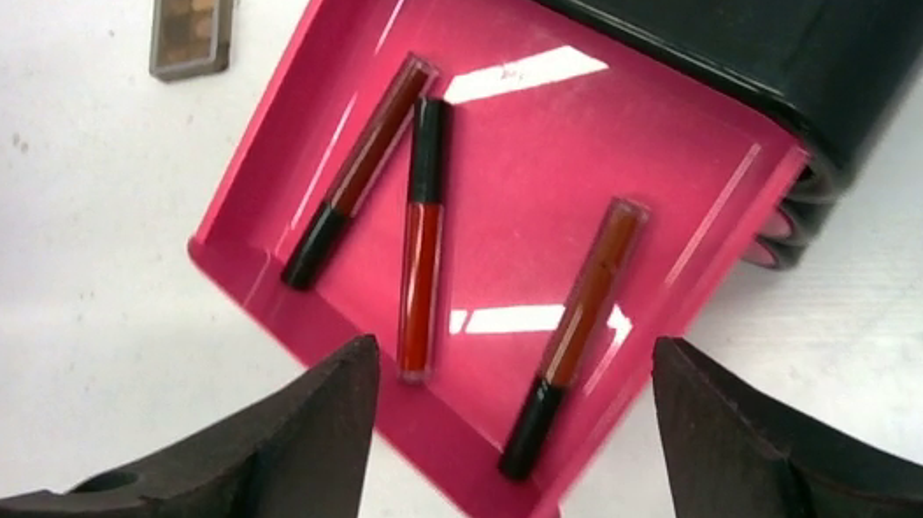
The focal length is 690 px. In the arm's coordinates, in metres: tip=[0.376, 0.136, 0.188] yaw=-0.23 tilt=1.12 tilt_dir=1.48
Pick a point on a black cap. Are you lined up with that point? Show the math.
Black cap: pixel (432, 111)
Spot straight below the gripper: (586, 383)
Error right in the image ≈ -0.049 m
Error up in the image ≈ 0.096 m
Image right, in the arm's axes = (cos(yaw), sin(yaw)) = (cos(-0.23), sin(-0.23)) = (0.974, -0.228)
Image up, in the arm's axes = (-sin(yaw), cos(yaw)) = (0.228, 0.974)
Move = error right × image right + error up × image up = -0.049 × (0.974, -0.228) + 0.096 × (0.228, 0.974) = (-0.026, 0.105) m
Target = tip + move = (0.376, 0.136) + (-0.026, 0.105) = (0.350, 0.241) m
Length of the move = √((-0.026)² + 0.105²) = 0.108 m
Lined up (within 0.02 m)? 0.108 ≥ 0.02, so no
